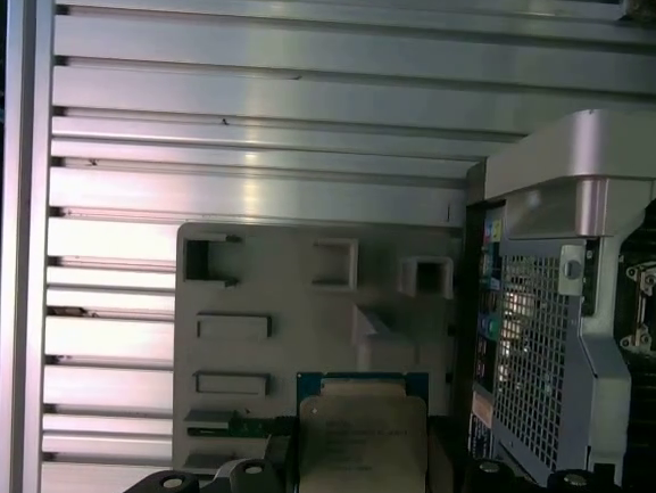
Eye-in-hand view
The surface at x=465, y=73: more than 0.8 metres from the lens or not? No
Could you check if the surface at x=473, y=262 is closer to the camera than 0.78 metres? Yes
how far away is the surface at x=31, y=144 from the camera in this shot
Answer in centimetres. About 36.4 centimetres
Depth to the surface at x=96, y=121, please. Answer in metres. About 0.362 metres
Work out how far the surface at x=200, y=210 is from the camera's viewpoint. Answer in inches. About 14.3 inches
